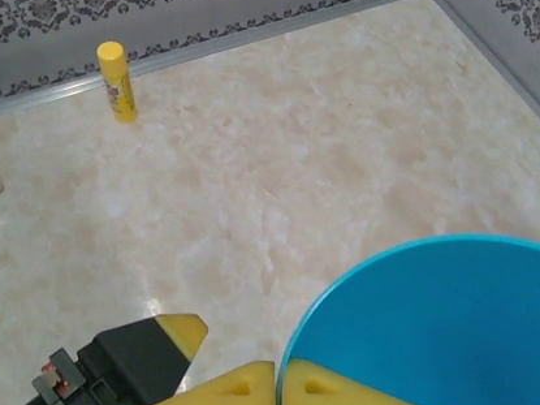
The bowl @ (480, 319) appears at a camera distance of 117 mm.
The depth at the glue stick @ (116, 77) is 529 mm.
The direct distance between the glue stick @ (116, 77) and the bowl @ (480, 319) works out to 487 mm.
The picture puts the spot at pixel (234, 189) at a depth of 563 mm.
